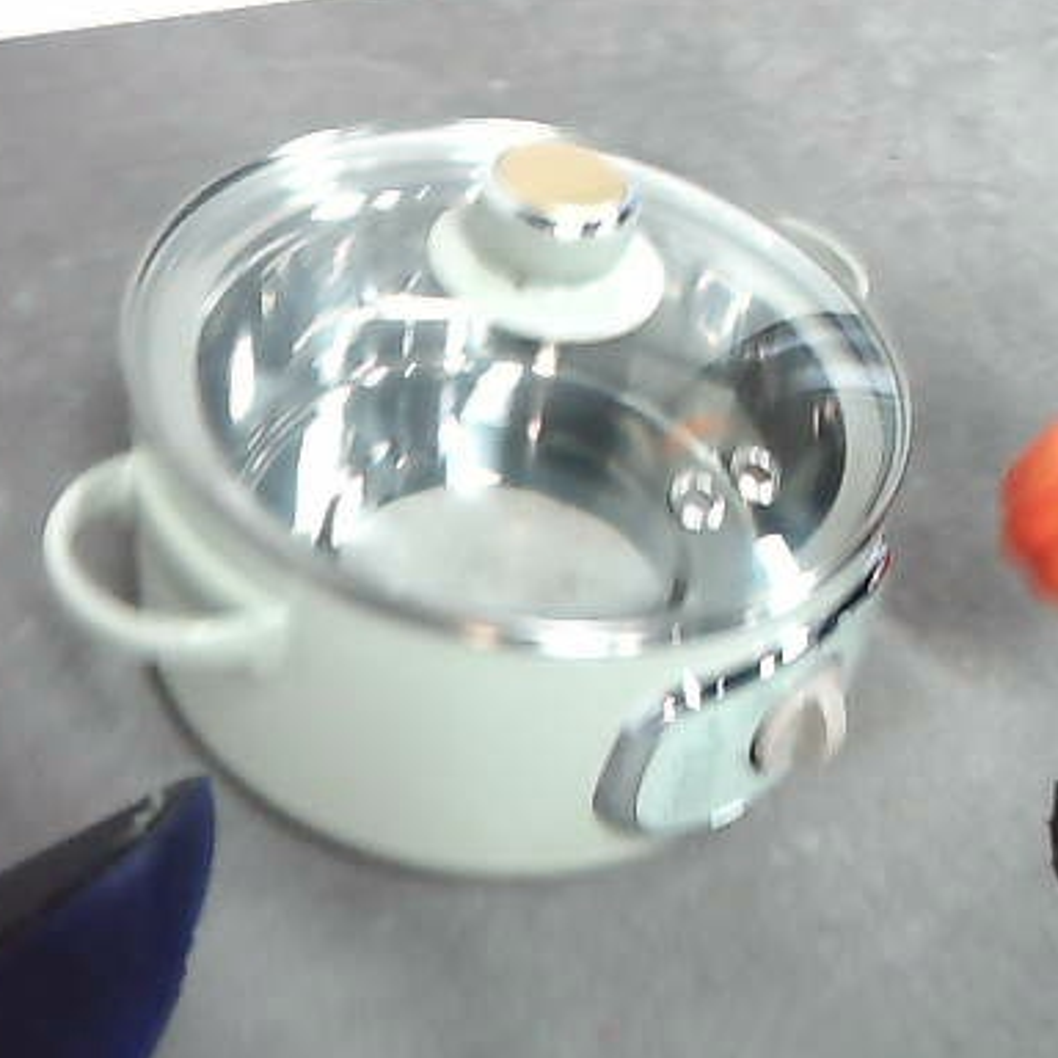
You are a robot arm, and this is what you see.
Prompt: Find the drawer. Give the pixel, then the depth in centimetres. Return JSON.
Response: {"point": null, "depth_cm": null}

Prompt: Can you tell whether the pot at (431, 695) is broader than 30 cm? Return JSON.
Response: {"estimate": false}

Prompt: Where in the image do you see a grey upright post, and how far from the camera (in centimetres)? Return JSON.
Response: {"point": null, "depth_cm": null}

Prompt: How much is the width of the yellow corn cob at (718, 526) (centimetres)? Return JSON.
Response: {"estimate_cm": null}

